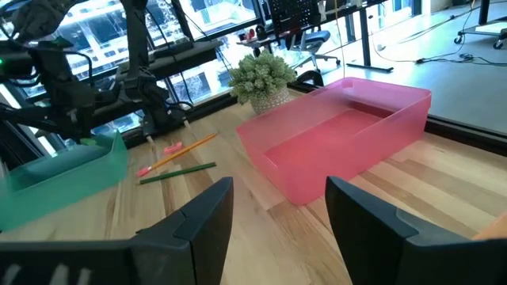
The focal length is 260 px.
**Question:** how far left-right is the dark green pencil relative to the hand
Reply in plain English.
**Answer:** Around 0.117 m to the left.

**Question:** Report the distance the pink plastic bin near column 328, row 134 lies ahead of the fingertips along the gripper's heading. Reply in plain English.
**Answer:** Still 0.349 m.

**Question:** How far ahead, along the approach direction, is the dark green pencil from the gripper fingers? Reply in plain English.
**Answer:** Roughly 0.348 m ahead of the tips.

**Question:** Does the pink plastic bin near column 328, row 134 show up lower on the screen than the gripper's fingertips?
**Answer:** No.

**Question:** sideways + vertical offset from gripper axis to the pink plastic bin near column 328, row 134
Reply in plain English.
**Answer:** It's 0.116 m to the right and 0.095 m down in the gripper's frame.

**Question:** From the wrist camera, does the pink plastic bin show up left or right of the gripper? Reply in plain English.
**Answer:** Right, no doubt.

